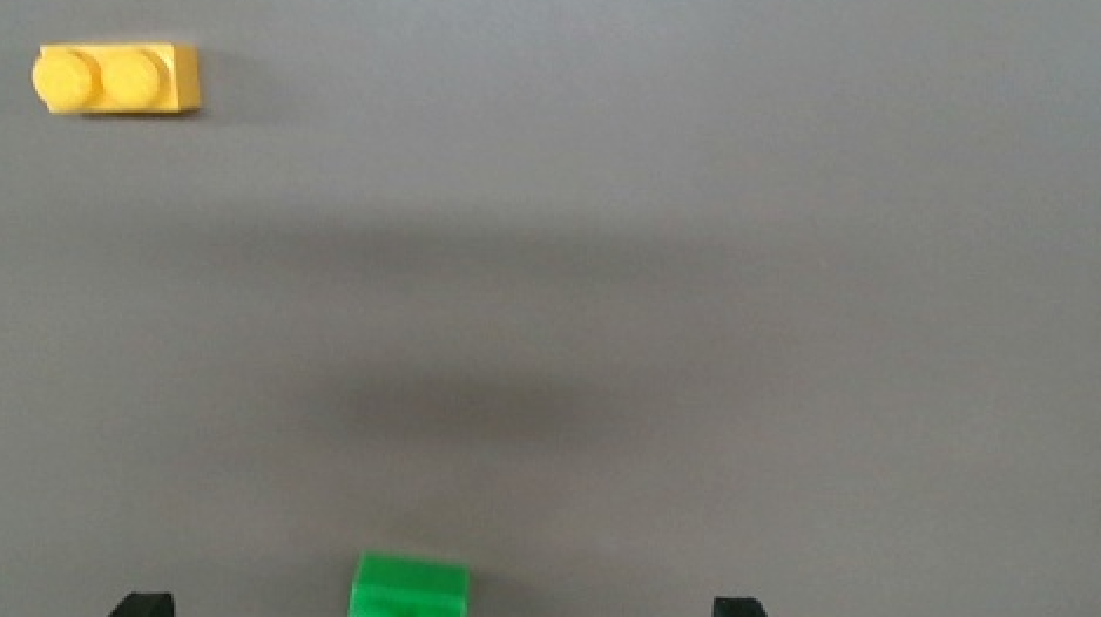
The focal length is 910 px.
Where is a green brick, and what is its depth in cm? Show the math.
Location: (407, 599)
Opposite edges: (350, 601), (466, 616)
Span in pixels = √((466 - 350)² + (616 - 601)²) = 117 px
Real span ≈ 6.5 cm
Distance from the camera = focal length · real span / span in pixels = 910 · 6.5 / 117 = 50.6 cm
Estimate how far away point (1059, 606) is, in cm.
55.1
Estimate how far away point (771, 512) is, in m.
0.530
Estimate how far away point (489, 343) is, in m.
0.501
